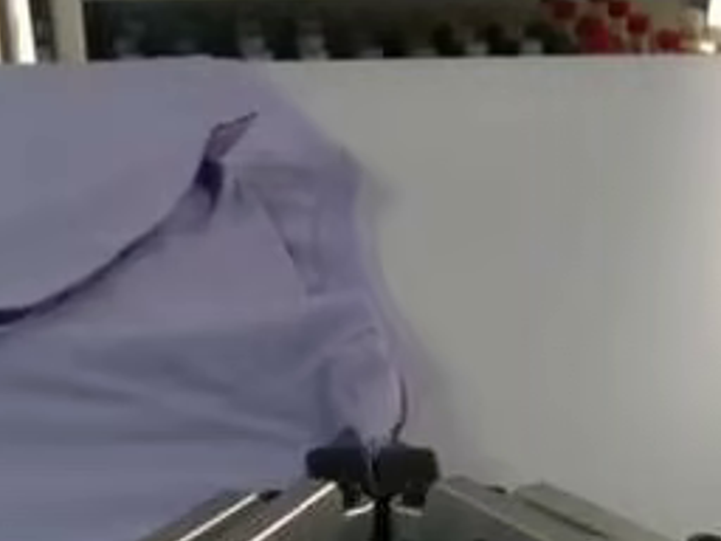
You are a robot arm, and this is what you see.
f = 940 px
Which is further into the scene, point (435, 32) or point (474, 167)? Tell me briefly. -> Point (435, 32) is deeper.
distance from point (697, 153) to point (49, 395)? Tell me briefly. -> My estimate is 28.6 centimetres.
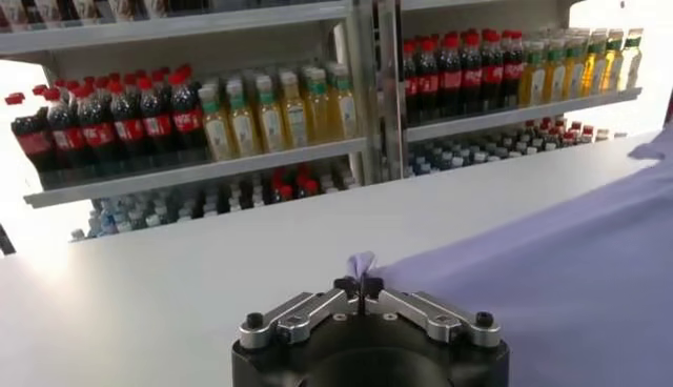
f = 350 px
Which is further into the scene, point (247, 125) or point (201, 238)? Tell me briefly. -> Point (247, 125) is deeper.
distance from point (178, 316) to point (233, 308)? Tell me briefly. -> My estimate is 4.5 centimetres.
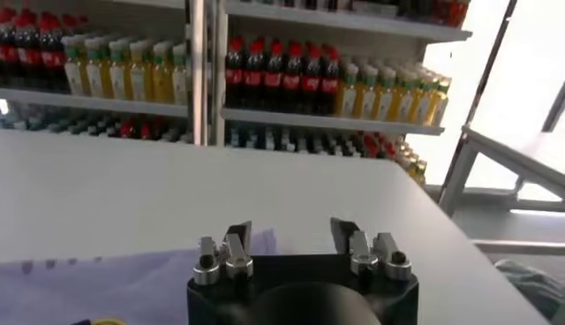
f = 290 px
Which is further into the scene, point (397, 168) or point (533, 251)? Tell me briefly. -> Point (533, 251) is deeper.
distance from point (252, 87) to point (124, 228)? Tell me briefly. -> My estimate is 80.1 centimetres.
